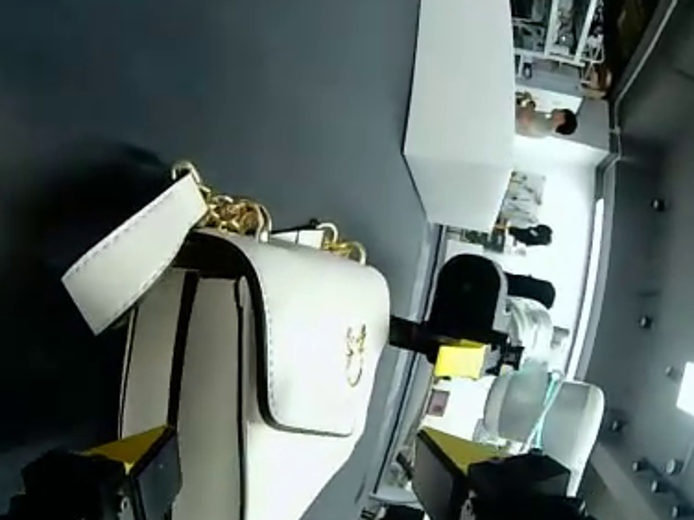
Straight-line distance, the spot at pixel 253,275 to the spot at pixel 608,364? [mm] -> 5564 mm
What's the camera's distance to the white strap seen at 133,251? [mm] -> 88 mm
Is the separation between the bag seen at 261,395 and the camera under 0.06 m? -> no
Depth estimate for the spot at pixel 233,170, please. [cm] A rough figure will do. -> 18 cm
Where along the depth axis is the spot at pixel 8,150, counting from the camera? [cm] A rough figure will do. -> 7 cm
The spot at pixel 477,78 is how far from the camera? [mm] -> 497 mm
